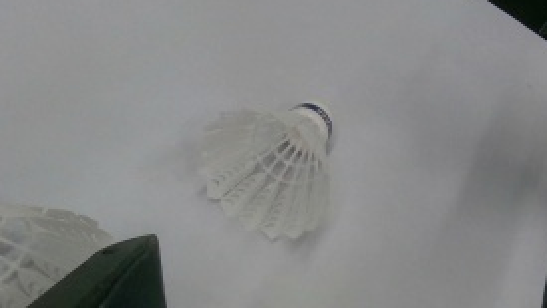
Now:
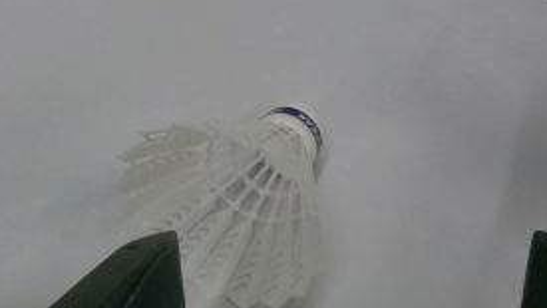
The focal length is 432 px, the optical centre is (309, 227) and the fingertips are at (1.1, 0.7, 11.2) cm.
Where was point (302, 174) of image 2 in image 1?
[318, 152]
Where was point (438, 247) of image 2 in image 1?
[411, 215]
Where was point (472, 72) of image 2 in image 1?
[452, 88]
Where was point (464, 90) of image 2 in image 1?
[444, 101]
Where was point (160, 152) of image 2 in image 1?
[226, 127]
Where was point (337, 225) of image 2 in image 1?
[339, 190]
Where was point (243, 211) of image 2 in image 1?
[273, 175]
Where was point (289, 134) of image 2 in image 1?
[311, 122]
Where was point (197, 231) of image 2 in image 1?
[242, 185]
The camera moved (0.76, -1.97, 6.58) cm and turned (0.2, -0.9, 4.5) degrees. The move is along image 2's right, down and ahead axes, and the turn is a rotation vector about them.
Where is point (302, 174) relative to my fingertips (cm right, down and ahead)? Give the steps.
In image 1: (318, 152)
Lens distortion: small
Corrected for the turn = (318, 152) rotated by (-0.2, 0.9, -4.5) degrees = (319, 153)
Shift in y = 153 - 174 = -21 px
Pixels from centre = 153 - 227 = -74 px
Depth = (focal length * move down - pixels from centre * move ahead) / shift = (432 * (-1.97) - (-74) * 6.58) / (-21) = (-851.04 - (-486.92)) / (-21) = -364.12 / (-21) = 17.3 cm
Right of the camera = (x - centre x) * depth / focal length = (302 - 309) * 17.3 / 432 = -0.3 cm
Down from the camera = (y - centre y) * depth / focal length = (174 - 227) * 17.3 / 432 = -2.1 cm
Offset = (right, down, depth) - fingertips = (-0.3, -2.1, 17.3) - (1.1, 0.7, 11.2) = (-1.4, -2.8, 6.1) cm
Would closing now pinch that exact spot? no
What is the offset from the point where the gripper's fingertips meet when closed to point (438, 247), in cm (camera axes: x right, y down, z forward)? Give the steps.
In image 1: (411, 215)
Lens distortion: small
Corrected for the turn = (411, 215) rotated by (-0.2, 0.9, -4.5) degrees = (417, 208)
Shift in y = 208 - 247 = -39 px
Pixels from centre = 208 - 227 = -19 px
Depth = (focal length * move down - pixels from centre * move ahead) / shift = (432 * (-1.97) - (-19) * 6.58) / (-39) = (-851.04 - (-125.02)) / (-39) = -726.02 / (-39) = 18.6 cm
Right of the camera = (x - centre x) * depth / focal length = (438 - 309) * 18.6 / 432 = 5.6 cm
Down from the camera = (y - centre y) * depth / focal length = (247 - 227) * 18.6 / 432 = 0.9 cm
Offset = (right, down, depth) - fingertips = (5.6, 0.9, 18.6) - (1.1, 0.7, 11.2) = (4.5, 0.2, 7.4) cm
Would closing now pinch that exact spot? no
